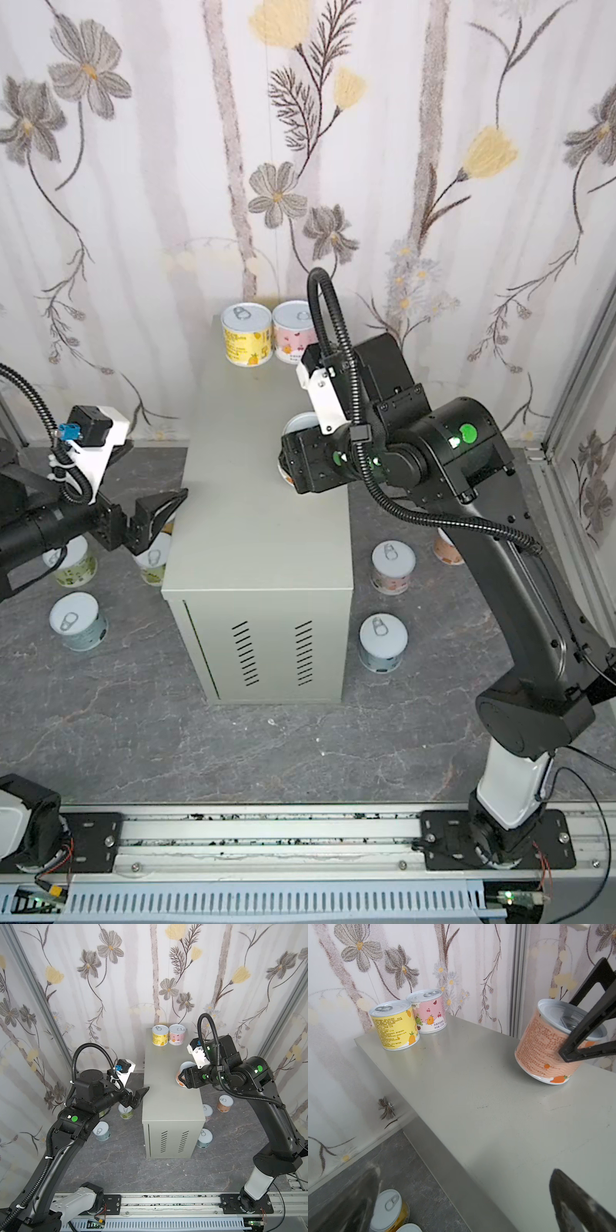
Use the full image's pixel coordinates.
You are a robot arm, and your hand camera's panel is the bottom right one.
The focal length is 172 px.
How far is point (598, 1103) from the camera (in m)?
0.184
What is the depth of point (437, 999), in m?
0.333
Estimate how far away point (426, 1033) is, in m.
0.357
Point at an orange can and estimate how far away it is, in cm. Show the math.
Position in the image: (541, 1045)
Edge pixels: (537, 1079), (573, 1005)
Apparent size = √((573 - 537)² + (1079 - 1005)²) = 82 px
True size ≈ 9.0 cm
Depth = focal length · true size / apparent size = 172 · 9.0 / 82 = 18.9 cm
